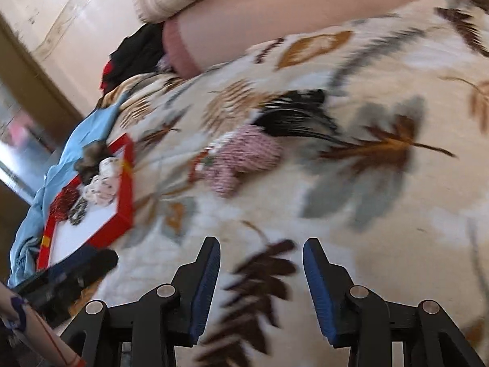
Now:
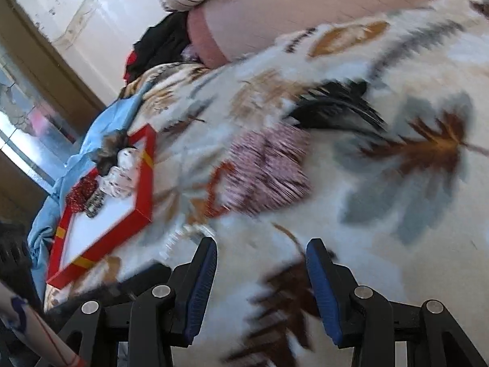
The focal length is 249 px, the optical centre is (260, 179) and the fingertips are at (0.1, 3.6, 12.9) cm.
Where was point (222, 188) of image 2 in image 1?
[196, 192]
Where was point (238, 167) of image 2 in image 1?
[210, 173]
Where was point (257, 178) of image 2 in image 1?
[227, 181]
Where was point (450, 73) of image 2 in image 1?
[407, 79]
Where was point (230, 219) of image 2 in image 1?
[204, 219]
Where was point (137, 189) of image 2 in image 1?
[118, 196]
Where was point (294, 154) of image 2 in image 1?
[260, 159]
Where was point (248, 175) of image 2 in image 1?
[219, 179]
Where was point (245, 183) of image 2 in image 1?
[217, 186]
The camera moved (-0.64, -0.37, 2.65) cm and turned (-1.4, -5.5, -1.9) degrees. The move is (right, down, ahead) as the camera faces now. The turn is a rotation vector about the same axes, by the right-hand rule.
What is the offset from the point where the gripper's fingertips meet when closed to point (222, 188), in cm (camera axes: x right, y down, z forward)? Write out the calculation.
Same point in image 1: (196, 192)
Lens distortion: small
Without the rotation = (196, 192) rotated by (1.4, 5.5, 1.9) degrees = (221, 184)
Parallax in y = 184 - 188 = -4 px, too small to triangulate
Depth ≈ 26.0 cm
Right of the camera = (x - centre x) × depth / focal length = (222 - 260) × 26.0 / 249 = -4.0 cm
Down from the camera = (y - centre y) × depth / focal length = (188 - 179) × 26.0 / 249 = 0.9 cm
From the fingertips = (right, down, depth) - fingertips = (-4.0, 0.9, 26.0) - (0.1, 3.6, 12.9) = (-4.1, -2.7, 13.1) cm
Between the fingers? no
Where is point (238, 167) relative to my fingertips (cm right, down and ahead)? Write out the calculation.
Same point in image 1: (210, 173)
Lens distortion: small
Without the rotation = (210, 173) rotated by (1.4, 5.5, 1.9) degrees = (235, 166)
Parallax in x = 235 - 238 = -3 px, too small to triangulate
Depth ≈ 23.1 cm
Right of the camera = (x - centre x) × depth / focal length = (238 - 260) × 23.1 / 249 = -2.0 cm
Down from the camera = (y - centre y) × depth / focal length = (167 - 179) × 23.1 / 249 = -1.1 cm
From the fingertips = (right, down, depth) - fingertips = (-2.0, -1.1, 23.1) - (0.1, 3.6, 12.9) = (-2.1, -4.7, 10.2) cm
Between the fingers? no
